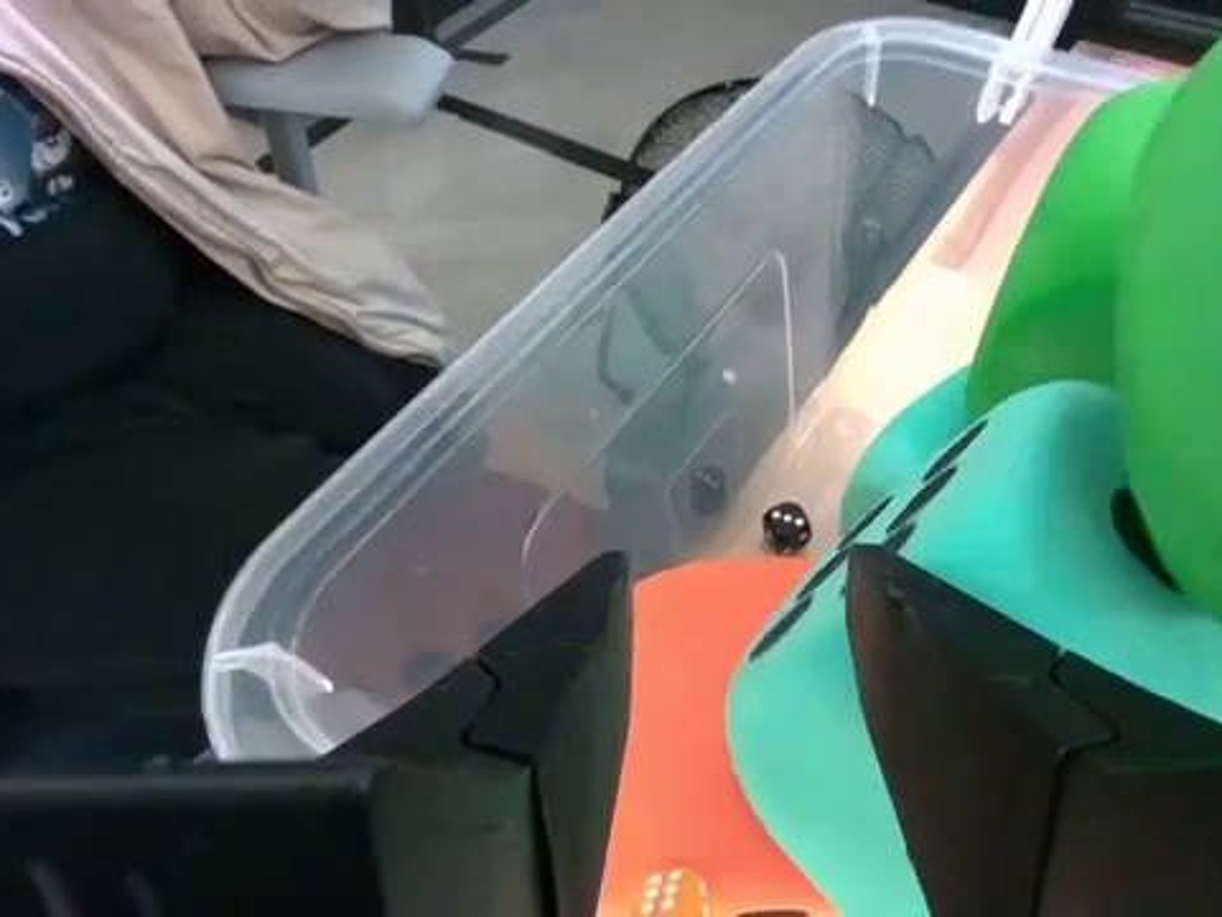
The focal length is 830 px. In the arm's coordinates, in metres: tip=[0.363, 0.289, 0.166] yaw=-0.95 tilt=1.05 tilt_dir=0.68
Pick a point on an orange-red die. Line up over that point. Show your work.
Orange-red die: at (696, 739)
Spot straight below the gripper: (761, 668)
Offset right in the image ~ -0.017 m
Offset up in the image ~ 0.016 m (measured parallel to the ground, though from here the point appears below the landing spot)
Image right, in the arm's axes = (cos(yaw), sin(yaw)) = (cos(-0.95), sin(-0.95)) = (0.582, -0.813)
Image up, in the arm's axes = (-sin(yaw), cos(yaw)) = (0.813, 0.582)
Move = offset right * image right + offset up * image up = -0.017 * (0.582, -0.813) + 0.016 * (0.813, 0.582) = (0.003, 0.023) m
Target = tip + move = (0.363, 0.289) + (0.003, 0.023) = (0.366, 0.312) m
Distance to move = sqrt(0.003**2 + 0.023**2) = 0.023 m
Lined up to begin with (within 0.02 m)? 0.023 >= 0.02, so no
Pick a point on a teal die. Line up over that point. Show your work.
Teal die: at (1027, 523)
Spot straight below the gripper: (761, 668)
Offset right in the image ~ 0.037 m
Offset up in the image ~ 0.008 m
Image right, in the arm's axes = (cos(yaw), sin(yaw)) = (cos(-0.95), sin(-0.95)) = (0.582, -0.813)
Image up, in the arm's axes = (-sin(yaw), cos(yaw)) = (0.813, 0.582)
Move = offset right * image right + offset up * image up = 0.037 * (0.582, -0.813) + 0.008 * (0.813, 0.582) = (0.028, -0.025) m
Target = tip + move = (0.363, 0.289) + (0.028, -0.025) = (0.391, 0.264) m
Distance to move = sqrt(0.028**2 + (-0.025)**2) = 0.038 m
Lined up to begin with (within 0.02 m)? 0.038 >= 0.02, so no
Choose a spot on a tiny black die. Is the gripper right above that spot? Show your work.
Tiny black die: at (780, 528)
Spot straight below the gripper: (761, 668)
Offset right in the image ~ 0.009 m
Offset up in the image ~ 0.113 m
Image right, in the arm's axes = (cos(yaw), sin(yaw)) = (cos(-0.95), sin(-0.95)) = (0.582, -0.813)
Image up, in the arm's axes = (-sin(yaw), cos(yaw)) = (0.813, 0.582)
Move = offset right * image right + offset up * image up = 0.009 * (0.582, -0.813) + 0.113 * (0.813, 0.582) = (0.097, 0.058) m
Target = tip + move = (0.363, 0.289) + (0.097, 0.058) = (0.460, 0.347) m
Distance to move = sqrt(0.097**2 + 0.058**2) = 0.113 m
Lined up (within 0.02 m)? 0.113 >= 0.02, so no
